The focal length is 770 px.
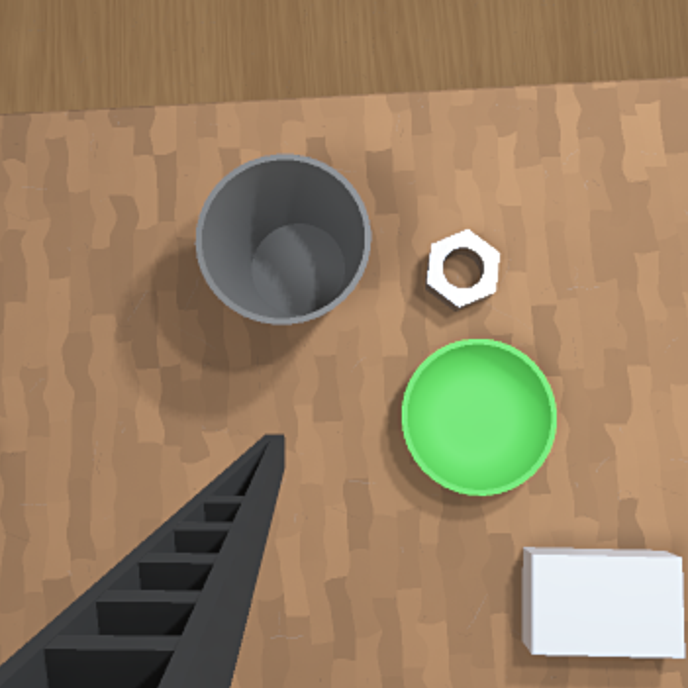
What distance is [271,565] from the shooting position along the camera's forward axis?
433 mm

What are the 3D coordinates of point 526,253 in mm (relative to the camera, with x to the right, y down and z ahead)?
(108, -53, 447)

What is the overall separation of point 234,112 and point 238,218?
0.090 metres

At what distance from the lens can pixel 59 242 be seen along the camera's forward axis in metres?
0.460

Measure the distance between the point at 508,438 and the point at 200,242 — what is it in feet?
0.656

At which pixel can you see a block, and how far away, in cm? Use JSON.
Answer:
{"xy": [602, 602], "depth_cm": 39.7}

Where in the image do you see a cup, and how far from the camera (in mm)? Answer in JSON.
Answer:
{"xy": [283, 240], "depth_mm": 450}

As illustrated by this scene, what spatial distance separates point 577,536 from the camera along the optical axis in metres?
0.427

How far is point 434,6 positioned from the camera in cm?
139.0

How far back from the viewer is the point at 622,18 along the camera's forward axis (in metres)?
1.372

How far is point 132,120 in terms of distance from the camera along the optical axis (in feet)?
1.531

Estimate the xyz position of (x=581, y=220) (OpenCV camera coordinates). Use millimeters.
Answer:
(142, -74, 448)

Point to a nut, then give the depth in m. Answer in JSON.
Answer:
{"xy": [477, 255], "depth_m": 0.434}

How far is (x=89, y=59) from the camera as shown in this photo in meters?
1.405

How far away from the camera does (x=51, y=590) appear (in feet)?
1.434

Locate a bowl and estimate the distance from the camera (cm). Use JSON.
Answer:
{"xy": [479, 416], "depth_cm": 43.3}
